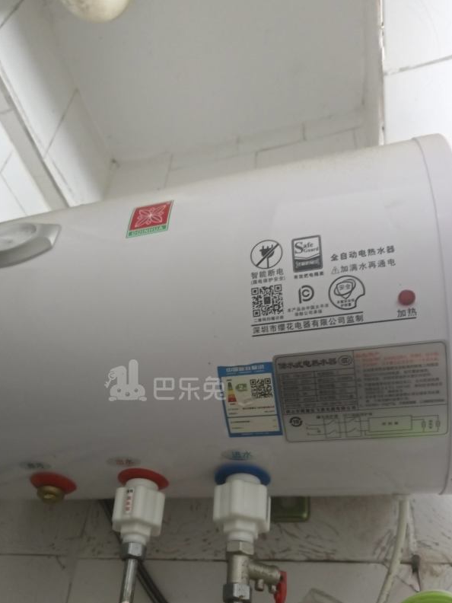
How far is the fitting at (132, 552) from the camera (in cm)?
51.1
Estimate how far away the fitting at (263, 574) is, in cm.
47.1
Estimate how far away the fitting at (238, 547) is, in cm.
48.1
